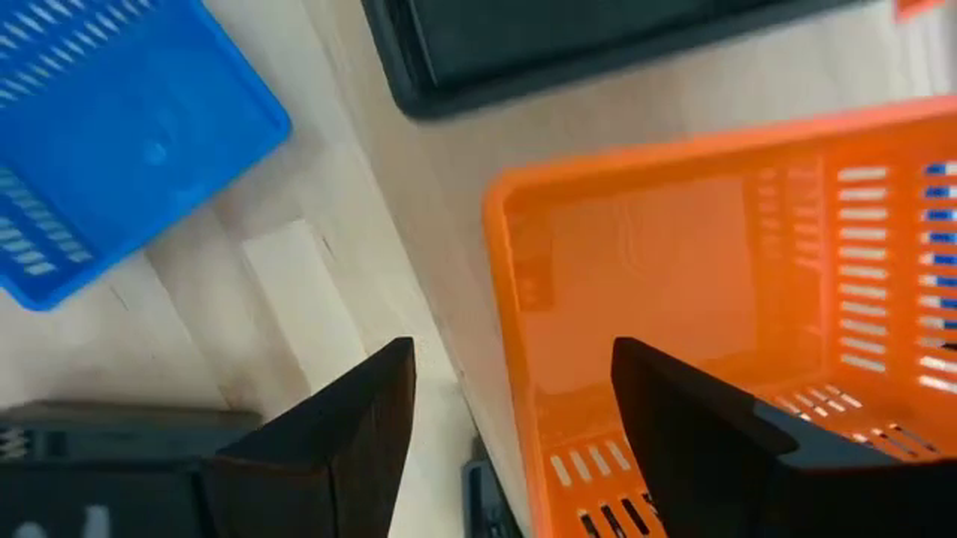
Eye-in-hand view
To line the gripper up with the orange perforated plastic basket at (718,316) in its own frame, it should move 8.5 centimeters right and 2.7 centimeters down.
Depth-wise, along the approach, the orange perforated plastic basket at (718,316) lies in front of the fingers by 7.6 centimeters.
